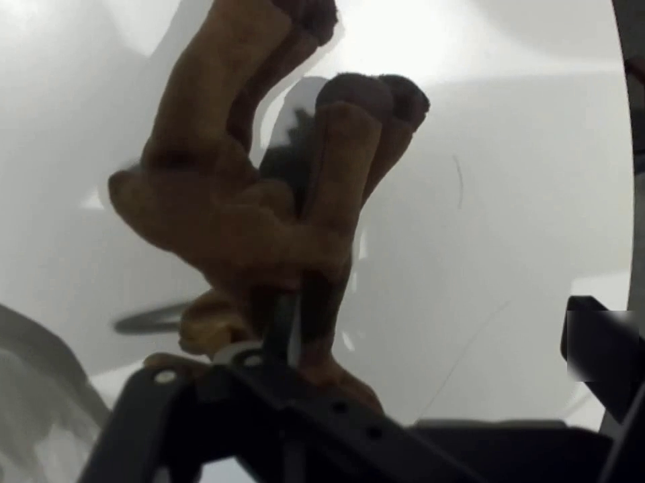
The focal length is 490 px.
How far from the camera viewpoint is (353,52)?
9.23 inches

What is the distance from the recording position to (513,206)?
28.0 centimetres

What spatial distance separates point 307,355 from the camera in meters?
0.208

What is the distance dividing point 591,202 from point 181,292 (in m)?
0.241

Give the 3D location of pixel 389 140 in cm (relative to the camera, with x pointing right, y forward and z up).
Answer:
(2.9, 21.5, 4.4)

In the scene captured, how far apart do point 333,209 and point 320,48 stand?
3.36 inches

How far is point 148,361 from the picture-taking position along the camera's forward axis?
217mm

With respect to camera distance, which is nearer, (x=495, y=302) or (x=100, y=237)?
(x=100, y=237)

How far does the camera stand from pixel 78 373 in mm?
257

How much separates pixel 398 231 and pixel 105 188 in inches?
5.81

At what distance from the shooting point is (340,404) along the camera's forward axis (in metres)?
0.092

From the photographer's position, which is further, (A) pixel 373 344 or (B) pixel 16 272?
(A) pixel 373 344

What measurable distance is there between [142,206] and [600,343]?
0.542 ft

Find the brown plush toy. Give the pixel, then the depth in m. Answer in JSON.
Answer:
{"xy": [224, 222], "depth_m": 0.192}

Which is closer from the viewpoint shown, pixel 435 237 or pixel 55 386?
pixel 55 386

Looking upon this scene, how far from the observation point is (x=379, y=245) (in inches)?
10.65

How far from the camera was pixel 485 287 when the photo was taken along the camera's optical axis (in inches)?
11.57

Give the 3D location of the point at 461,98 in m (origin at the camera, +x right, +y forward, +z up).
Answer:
(0.072, 0.253, 0.074)
